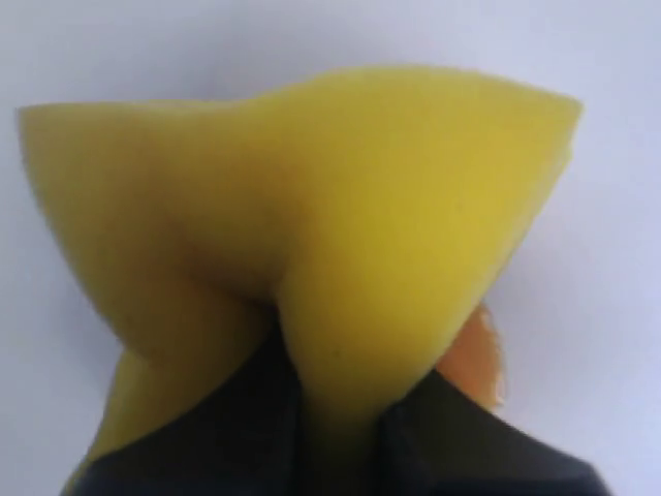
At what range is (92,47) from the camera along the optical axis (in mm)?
167

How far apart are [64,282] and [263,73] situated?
10.2 centimetres

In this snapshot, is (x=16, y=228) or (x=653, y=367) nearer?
(x=653, y=367)

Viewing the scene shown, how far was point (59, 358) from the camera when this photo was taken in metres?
0.18

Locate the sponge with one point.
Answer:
(309,226)

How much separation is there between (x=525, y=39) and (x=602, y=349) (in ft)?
0.28

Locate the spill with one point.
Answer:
[478, 362]

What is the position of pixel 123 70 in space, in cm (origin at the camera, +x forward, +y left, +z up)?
(16.8, 6.7, 5.1)

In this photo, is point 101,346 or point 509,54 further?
point 101,346

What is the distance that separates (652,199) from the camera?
130mm

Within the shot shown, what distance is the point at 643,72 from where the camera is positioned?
128mm

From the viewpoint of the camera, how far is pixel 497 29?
137 millimetres

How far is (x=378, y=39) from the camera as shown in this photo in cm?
14.5

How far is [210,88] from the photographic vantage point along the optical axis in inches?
6.32

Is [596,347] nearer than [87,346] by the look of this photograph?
Yes

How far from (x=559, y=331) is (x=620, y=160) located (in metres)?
0.05

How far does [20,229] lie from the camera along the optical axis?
0.18 meters

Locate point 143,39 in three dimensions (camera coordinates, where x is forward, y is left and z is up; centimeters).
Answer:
(16.4, 6.0, 6.0)
